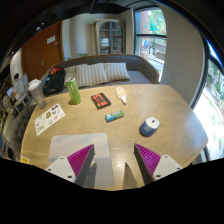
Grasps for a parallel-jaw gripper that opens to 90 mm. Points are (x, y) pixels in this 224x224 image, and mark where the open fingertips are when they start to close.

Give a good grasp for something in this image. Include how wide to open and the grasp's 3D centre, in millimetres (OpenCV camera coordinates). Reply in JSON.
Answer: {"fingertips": [[139, 125], [157, 131]], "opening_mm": 86, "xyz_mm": [150, 68, 336]}

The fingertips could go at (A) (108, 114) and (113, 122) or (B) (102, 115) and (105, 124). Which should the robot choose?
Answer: A

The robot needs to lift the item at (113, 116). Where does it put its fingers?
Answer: [[111, 111], [118, 122]]

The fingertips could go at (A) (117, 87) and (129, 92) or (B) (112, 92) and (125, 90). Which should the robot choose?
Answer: B

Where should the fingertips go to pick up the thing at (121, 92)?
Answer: [[114, 96], [128, 94]]

